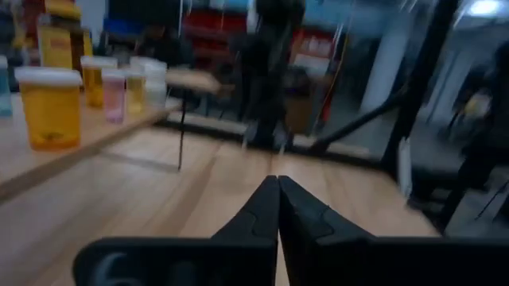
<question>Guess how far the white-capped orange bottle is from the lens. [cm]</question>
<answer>Maybe 22.7 centimetres.</answer>
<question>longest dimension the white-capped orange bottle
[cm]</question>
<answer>About 7.7 centimetres.</answer>
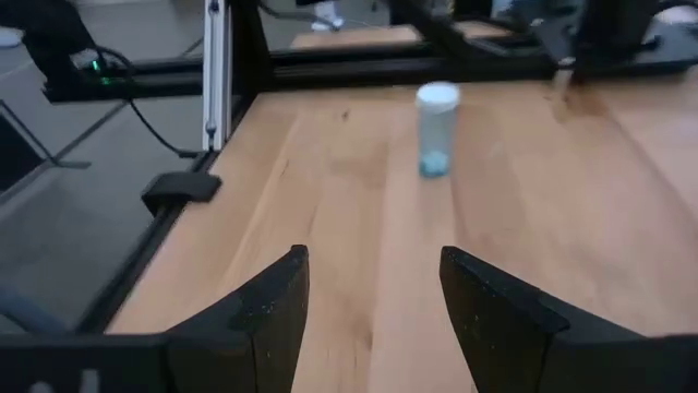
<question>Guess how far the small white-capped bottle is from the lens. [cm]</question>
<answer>Maybe 23.1 centimetres.</answer>
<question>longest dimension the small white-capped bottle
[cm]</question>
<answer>About 6.5 centimetres.</answer>
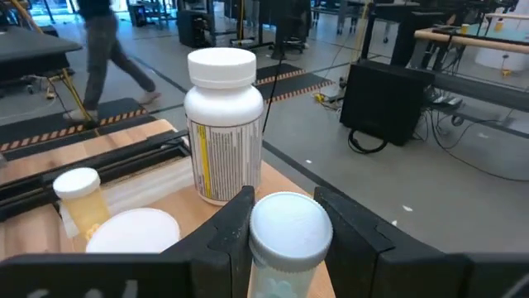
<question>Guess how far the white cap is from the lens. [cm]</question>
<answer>Maybe 8.2 centimetres.</answer>
